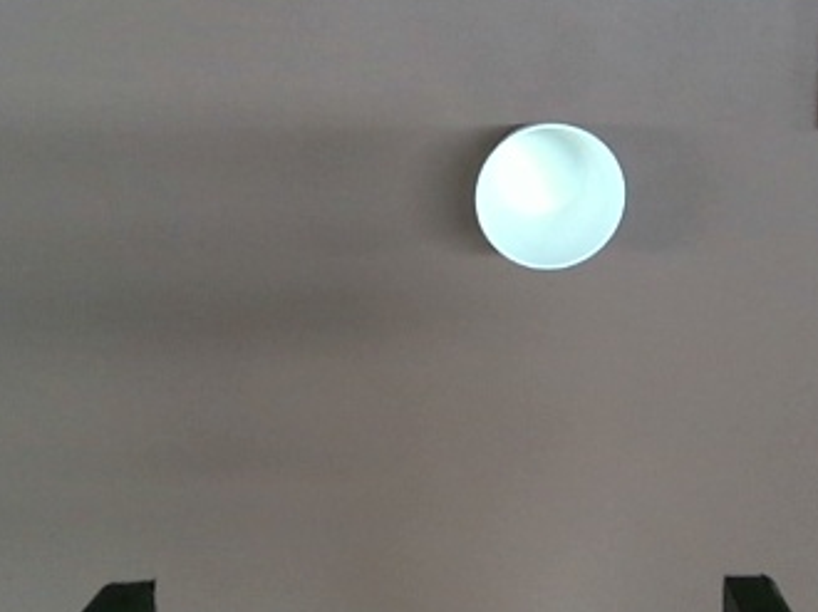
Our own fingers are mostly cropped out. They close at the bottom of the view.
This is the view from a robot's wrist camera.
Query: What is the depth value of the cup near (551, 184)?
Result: 56.1 cm
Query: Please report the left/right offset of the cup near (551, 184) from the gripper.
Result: right by 4.2 cm
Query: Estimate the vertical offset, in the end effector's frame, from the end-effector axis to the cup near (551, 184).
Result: up by 4.8 cm
